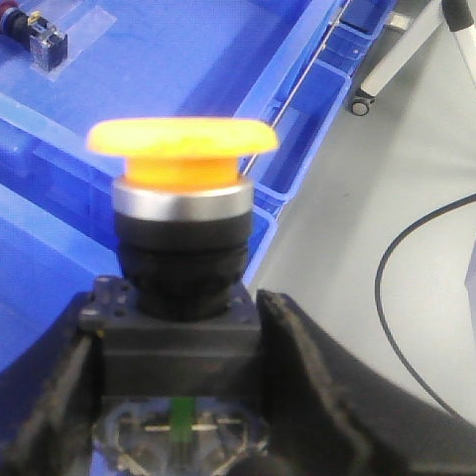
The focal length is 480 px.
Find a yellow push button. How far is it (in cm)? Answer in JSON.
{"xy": [179, 154], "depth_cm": 8.4}
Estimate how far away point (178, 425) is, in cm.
10.0
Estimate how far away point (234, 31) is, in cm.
58.3
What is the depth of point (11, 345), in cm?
36.8
